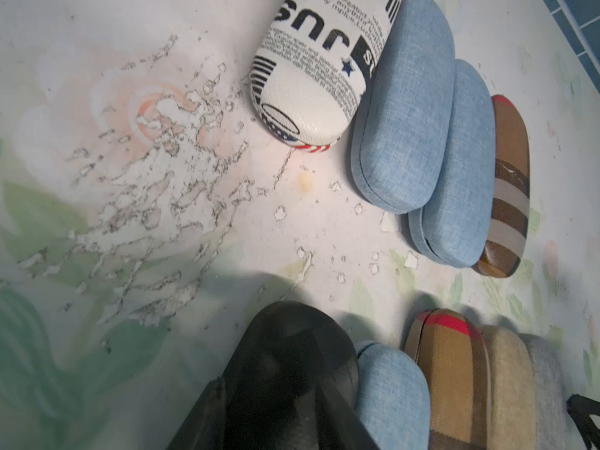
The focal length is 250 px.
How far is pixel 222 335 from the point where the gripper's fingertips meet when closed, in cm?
3.9

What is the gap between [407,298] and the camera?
0.199m

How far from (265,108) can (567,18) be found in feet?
2.231

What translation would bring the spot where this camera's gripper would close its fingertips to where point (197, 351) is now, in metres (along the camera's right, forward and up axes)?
(-0.037, 0.019, 0.000)

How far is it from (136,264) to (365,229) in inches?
5.63

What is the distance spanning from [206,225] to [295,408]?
84 millimetres

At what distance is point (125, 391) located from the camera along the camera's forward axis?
93 millimetres

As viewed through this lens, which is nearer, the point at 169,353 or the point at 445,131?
the point at 169,353

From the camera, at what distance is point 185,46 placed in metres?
0.128

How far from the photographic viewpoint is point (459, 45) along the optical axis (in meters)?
0.295

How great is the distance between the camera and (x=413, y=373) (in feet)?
0.493

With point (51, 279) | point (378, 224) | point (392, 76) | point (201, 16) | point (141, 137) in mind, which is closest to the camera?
point (51, 279)

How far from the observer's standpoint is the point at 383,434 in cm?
12.8

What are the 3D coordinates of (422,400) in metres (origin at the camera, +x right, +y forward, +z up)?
(0.070, 0.149, -0.095)

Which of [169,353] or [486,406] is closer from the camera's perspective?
[169,353]

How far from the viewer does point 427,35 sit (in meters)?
0.185

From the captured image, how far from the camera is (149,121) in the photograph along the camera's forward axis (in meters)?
0.113

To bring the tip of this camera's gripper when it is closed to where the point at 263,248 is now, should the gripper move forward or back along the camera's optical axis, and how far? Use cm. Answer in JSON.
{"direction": "forward", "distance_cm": 4.6}

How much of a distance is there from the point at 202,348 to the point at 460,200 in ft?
0.597

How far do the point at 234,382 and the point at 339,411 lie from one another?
46 mm

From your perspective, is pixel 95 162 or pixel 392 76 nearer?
pixel 95 162

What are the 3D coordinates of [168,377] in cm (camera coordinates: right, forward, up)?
(-5.9, 10.3, -6.4)

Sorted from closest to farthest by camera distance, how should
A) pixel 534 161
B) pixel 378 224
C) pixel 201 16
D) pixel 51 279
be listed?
pixel 51 279 < pixel 201 16 < pixel 378 224 < pixel 534 161

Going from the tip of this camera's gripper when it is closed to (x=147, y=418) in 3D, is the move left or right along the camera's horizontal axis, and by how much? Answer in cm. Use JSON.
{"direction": "left", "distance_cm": 5.4}

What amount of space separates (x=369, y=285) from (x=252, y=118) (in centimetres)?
12.6

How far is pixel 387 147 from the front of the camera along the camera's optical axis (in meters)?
0.155

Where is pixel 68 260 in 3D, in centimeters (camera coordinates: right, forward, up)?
(-9.2, 8.9, -1.3)
